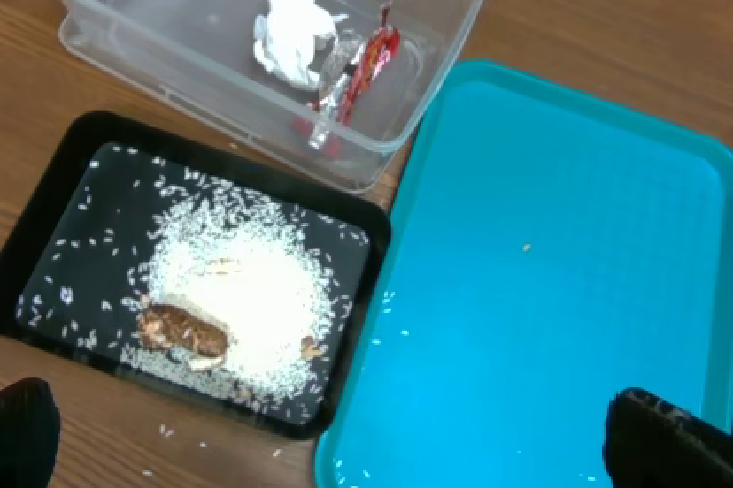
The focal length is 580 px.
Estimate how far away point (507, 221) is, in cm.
49.6
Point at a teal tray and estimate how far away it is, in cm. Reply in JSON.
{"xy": [563, 278], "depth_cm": 48.5}
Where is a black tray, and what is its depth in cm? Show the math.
Position in the image: (103, 137)
Endpoints: (23, 211), (358, 330)
Size in pixels = √((358 - 23)² + (330 - 211)²) = 356 px
True size ≈ 28.0 cm
Distance from the camera = focal length × true size / size in pixels = 580 × 28.0 / 356 = 45.6 cm
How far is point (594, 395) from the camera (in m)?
0.46
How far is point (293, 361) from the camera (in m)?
0.44
